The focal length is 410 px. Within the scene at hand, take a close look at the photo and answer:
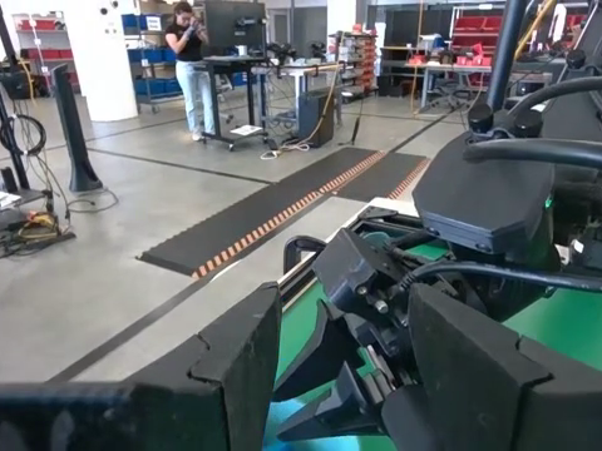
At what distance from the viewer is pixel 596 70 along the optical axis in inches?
11.89

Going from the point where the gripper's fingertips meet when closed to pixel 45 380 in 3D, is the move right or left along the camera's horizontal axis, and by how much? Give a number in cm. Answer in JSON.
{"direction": "left", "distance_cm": 98.2}

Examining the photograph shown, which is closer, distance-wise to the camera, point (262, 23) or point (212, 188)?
point (212, 188)

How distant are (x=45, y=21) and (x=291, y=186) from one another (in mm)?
4588

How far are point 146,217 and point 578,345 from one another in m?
2.823

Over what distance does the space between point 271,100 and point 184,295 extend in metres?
3.693

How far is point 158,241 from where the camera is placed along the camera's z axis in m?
2.550

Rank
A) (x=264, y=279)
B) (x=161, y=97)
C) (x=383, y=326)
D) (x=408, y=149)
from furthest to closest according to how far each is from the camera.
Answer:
(x=161, y=97) > (x=408, y=149) > (x=264, y=279) > (x=383, y=326)

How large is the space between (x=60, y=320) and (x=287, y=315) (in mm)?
1758

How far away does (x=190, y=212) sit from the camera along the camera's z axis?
115.65 inches

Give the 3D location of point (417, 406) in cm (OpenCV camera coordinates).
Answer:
(5.7, 8.8, 19.5)

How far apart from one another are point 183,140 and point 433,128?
3.026 metres

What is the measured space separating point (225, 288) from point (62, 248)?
117.9 centimetres

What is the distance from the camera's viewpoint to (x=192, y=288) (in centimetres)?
207.7

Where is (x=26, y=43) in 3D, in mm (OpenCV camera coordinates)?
(-3662, -2440, 5470)

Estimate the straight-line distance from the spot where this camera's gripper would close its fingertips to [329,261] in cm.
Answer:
13.2

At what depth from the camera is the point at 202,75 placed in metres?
4.315

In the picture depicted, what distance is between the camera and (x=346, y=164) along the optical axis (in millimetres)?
3834

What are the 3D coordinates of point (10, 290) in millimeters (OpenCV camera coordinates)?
(-1500, 334, 2107)

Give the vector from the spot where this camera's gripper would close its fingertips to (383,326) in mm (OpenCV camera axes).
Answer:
(35, 38, 124)

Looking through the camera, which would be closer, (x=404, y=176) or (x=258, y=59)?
(x=404, y=176)

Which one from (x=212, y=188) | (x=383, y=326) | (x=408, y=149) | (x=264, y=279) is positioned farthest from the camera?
(x=408, y=149)

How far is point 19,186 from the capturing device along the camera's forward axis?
9.863ft

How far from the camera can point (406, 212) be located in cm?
79.2

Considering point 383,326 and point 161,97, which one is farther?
point 161,97

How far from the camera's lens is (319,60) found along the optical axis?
4.966 meters

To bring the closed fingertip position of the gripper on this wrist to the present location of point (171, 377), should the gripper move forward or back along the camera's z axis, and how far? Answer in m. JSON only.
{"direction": "back", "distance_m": 0.050}
